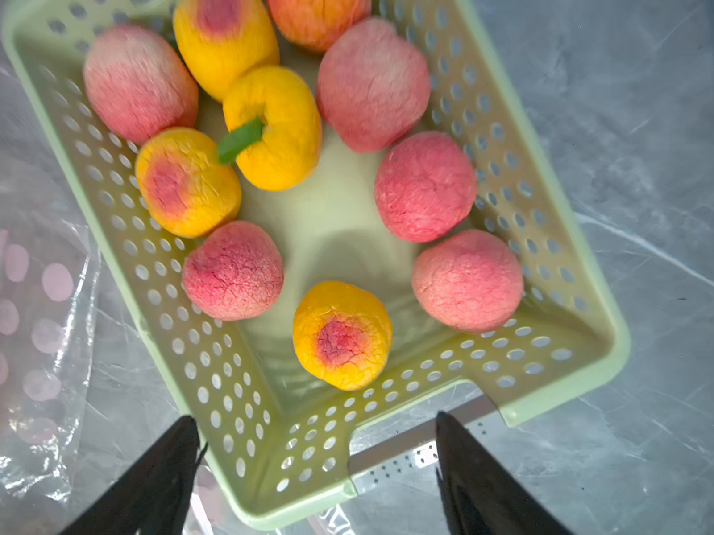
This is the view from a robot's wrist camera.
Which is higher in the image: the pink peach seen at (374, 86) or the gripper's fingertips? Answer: the pink peach seen at (374, 86)
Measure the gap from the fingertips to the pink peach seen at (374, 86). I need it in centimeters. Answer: 15.8 centimeters
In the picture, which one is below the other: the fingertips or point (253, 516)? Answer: point (253, 516)
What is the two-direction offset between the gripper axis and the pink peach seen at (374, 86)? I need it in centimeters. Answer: right 3.0 centimeters and up 9.4 centimeters
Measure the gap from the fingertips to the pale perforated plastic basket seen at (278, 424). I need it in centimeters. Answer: 14.6 centimeters
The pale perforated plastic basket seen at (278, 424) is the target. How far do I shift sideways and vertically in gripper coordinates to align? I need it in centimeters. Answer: left 2.9 centimeters and down 11.4 centimeters
